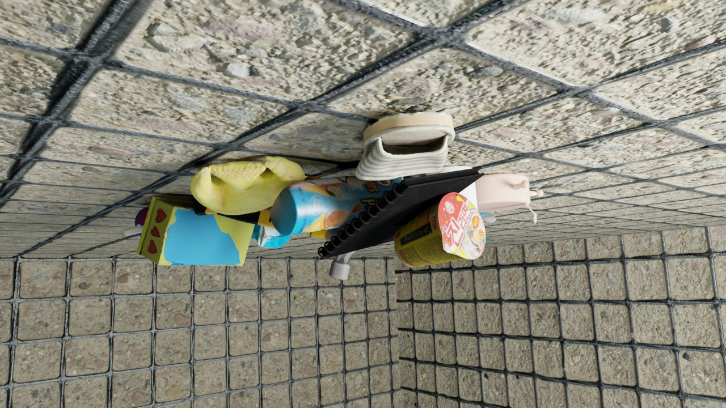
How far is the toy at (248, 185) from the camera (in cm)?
77.7
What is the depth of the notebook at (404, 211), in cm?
77.4
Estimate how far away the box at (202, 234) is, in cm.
105.7
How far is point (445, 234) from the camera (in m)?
0.728
